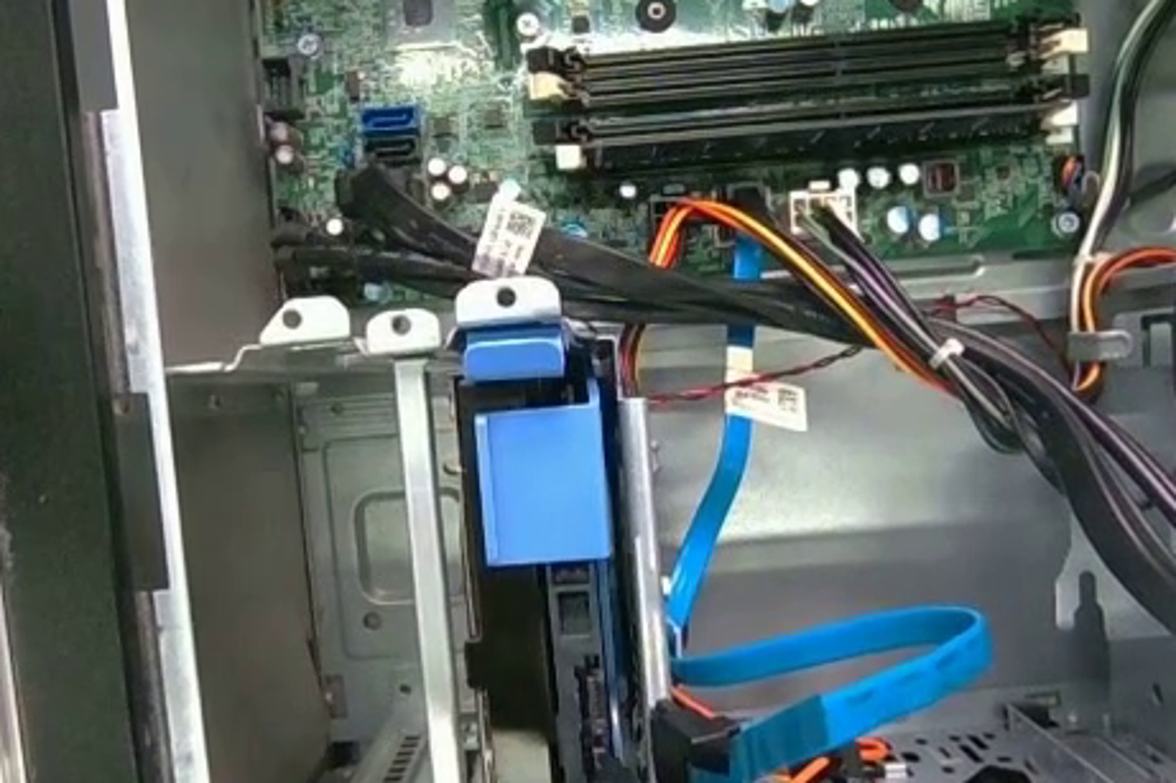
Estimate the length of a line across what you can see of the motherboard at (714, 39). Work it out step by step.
Actual span ≈ 24.0 cm
Endpoints: (258, 39), (1080, 39)
Apparent span = 1080 − 258 = 822 px
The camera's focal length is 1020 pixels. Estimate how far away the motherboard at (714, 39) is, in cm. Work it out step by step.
Depth = focal length × actual span / apparent span = 1020 × 24.0 / 822 = 29.8 cm
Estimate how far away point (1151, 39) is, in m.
0.29
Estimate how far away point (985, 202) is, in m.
0.31
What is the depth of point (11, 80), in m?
0.15
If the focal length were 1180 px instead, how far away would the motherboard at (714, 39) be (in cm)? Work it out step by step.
Depth = focal length × actual span / apparent span = 1180 × 24.0 / 822 = 34.5 cm
